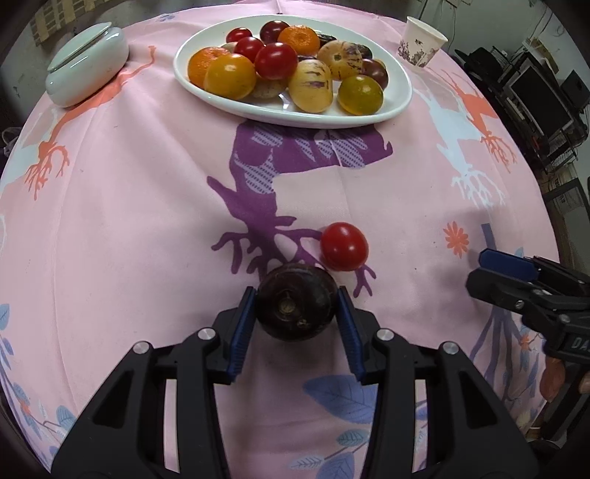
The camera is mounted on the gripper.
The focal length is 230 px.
Query: Figure out the depth difference between point 383,194 and the closer point 168,393
No need to be exact.
Result: around 7 cm
Query: Estimate the camera's range to point 163,148. No need to be exact.
Result: around 14 cm
Query: camera to point 459,183 distance pls
No need to be exact.
Result: around 19 cm
Query: Estimate the true distance between point 459,183 and point 163,148. No need to be exact.
Result: around 28 cm
Query: I want to know how far point 318,41 is from the camera. No need to be exact.
Result: around 18 cm
Query: what is distance between point 164,233 and point 318,41
No need to be exact.
Result: around 24 cm
Query: i need the depth for point 227,276
No need to be exact.
Result: around 13 cm
Query: Give the depth of point 164,233 relative to the camera. No need to be exact.
Result: around 13 cm
